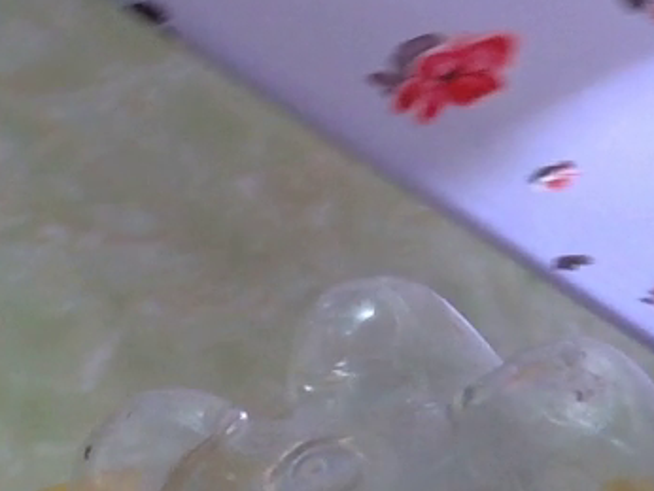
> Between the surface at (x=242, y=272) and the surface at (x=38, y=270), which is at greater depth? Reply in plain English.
Probably the surface at (x=242, y=272).
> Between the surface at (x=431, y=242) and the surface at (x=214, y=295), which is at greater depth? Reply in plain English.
Probably the surface at (x=431, y=242).
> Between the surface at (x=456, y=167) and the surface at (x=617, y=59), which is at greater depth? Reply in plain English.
Probably the surface at (x=456, y=167).
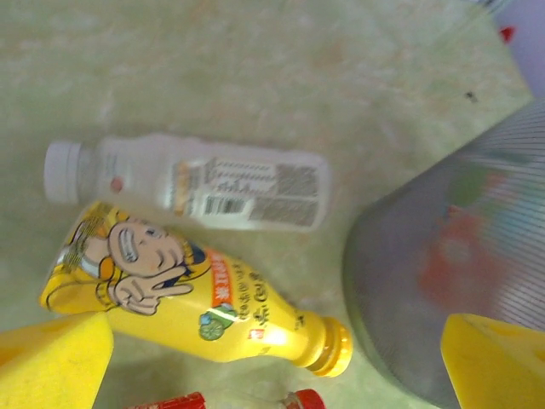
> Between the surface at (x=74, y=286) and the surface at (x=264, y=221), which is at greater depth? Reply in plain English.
Probably the surface at (x=264, y=221).
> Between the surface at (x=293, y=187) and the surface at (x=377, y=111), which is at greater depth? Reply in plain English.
Probably the surface at (x=377, y=111).
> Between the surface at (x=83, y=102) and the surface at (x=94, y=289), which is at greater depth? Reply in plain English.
Probably the surface at (x=83, y=102).
